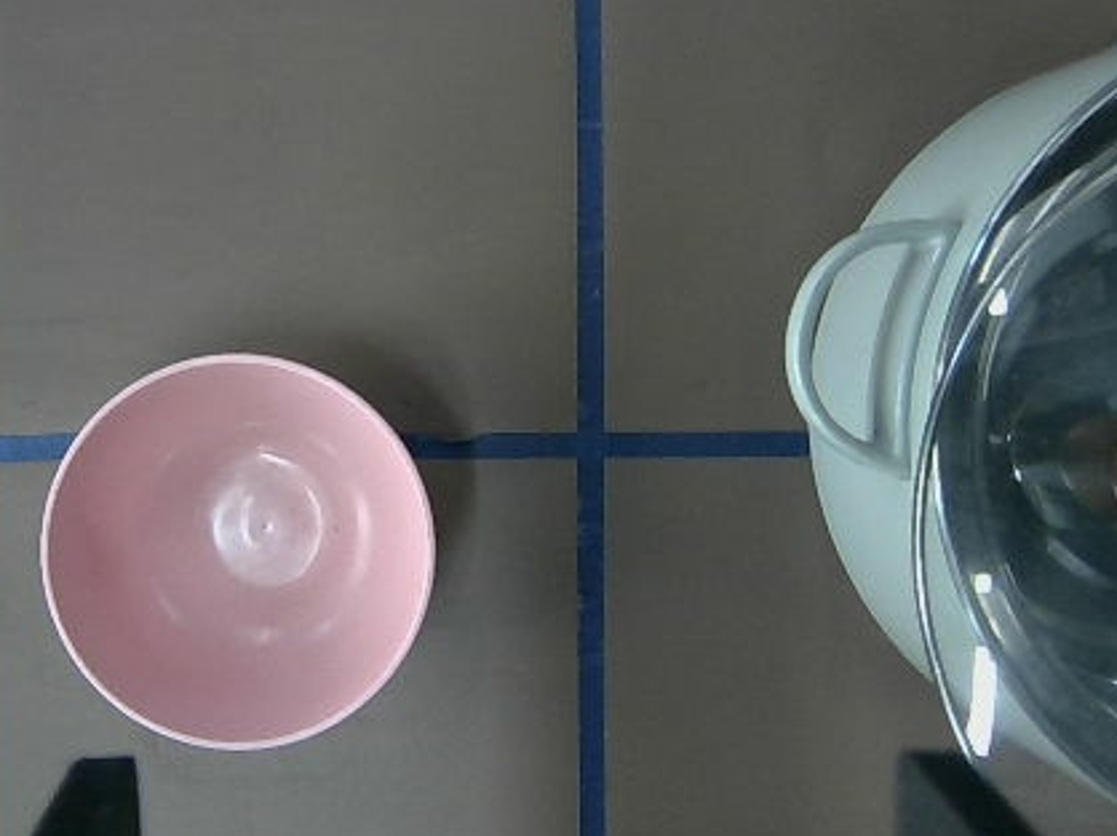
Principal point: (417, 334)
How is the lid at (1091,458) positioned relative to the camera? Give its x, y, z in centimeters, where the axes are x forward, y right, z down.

(41.6, 22.7, 4.2)

